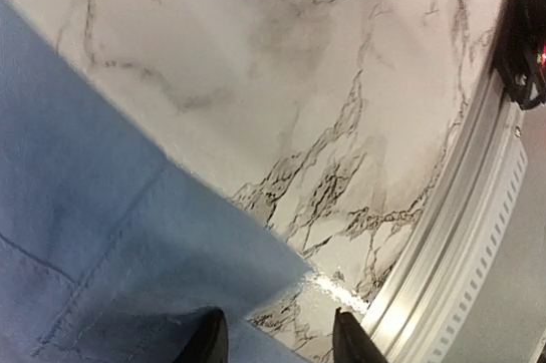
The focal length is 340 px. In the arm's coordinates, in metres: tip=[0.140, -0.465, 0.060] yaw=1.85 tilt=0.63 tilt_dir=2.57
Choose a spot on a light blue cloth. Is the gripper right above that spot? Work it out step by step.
Light blue cloth: pixel (91, 251)
Where the gripper would land: (231, 281)
Error right in the image ~ -0.054 m
Error up in the image ~ 0.020 m
Image right, in the arm's axes = (cos(yaw), sin(yaw)) = (cos(1.85), sin(1.85)) = (-0.276, 0.961)
Image up, in the arm's axes = (-sin(yaw), cos(yaw)) = (-0.961, -0.276)
Move = error right * image right + error up * image up = -0.054 * (-0.276, 0.961) + 0.020 * (-0.961, -0.276) = (-0.004, -0.057) m
Goal = tip + move = (0.140, -0.465) + (-0.004, -0.057) = (0.136, -0.522) m
Length of the move = sqrt((-0.004)**2 + (-0.057)**2) = 0.057 m
Lined up (within 0.02 m)? 0.057 >= 0.02, so no
